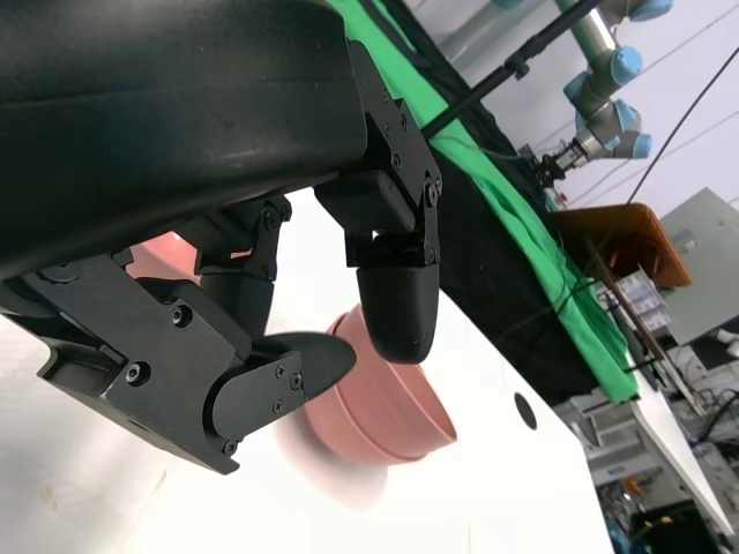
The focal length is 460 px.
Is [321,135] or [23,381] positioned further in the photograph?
[23,381]

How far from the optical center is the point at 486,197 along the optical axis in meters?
0.844

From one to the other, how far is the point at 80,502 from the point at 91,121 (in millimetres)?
213

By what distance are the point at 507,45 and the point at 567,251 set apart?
83.1 centimetres

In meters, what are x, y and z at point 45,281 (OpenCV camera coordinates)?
(-0.048, 0.001, 0.065)

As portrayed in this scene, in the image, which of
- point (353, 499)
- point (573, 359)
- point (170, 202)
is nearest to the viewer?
point (170, 202)

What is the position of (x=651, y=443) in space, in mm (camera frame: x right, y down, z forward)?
(777, 470, 1275)

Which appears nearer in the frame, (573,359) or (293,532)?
(293,532)

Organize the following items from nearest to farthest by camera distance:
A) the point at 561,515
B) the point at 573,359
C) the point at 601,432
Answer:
the point at 561,515, the point at 573,359, the point at 601,432

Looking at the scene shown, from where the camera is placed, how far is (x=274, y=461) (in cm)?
29.1

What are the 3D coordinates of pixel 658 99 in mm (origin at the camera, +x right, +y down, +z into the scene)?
(1009, -633, 1615)

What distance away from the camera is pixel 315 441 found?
0.329 meters

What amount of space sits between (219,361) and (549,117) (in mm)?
1865

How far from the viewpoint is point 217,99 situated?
0.065 meters

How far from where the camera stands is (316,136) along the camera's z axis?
8.3 cm

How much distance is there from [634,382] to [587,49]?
81.9cm

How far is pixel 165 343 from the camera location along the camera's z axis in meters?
0.083

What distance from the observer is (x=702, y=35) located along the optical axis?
1505mm

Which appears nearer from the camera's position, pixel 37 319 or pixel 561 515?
pixel 37 319

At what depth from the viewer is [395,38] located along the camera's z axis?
0.761 meters

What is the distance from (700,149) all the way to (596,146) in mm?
806

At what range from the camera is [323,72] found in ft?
0.275

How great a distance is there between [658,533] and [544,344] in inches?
87.36
